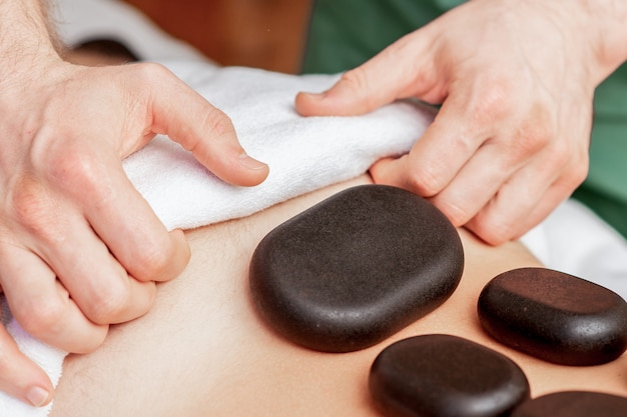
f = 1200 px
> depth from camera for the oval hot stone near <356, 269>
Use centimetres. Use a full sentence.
From the viewpoint of this photo, the oval hot stone near <356, 269> is 53.0 cm away.
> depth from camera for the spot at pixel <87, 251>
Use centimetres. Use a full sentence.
From the viewpoint of this photo, the spot at pixel <87, 251> is 51.9 cm away.
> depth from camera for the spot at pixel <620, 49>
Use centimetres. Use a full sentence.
From the viewpoint of this photo, the spot at pixel <620, 49> is 71.0 cm away.
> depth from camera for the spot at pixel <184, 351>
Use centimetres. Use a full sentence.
From the viewpoint of this photo, the spot at pixel <184, 351> is 53.9 cm away.
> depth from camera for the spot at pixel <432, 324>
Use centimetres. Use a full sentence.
From the viewpoint of this photo, the spot at pixel <432, 324> is 55.1 cm away.
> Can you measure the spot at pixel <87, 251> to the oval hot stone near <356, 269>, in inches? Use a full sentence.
The vector from the spot at pixel <87, 251> to the oval hot stone near <356, 269> has a length of 4.6 in.
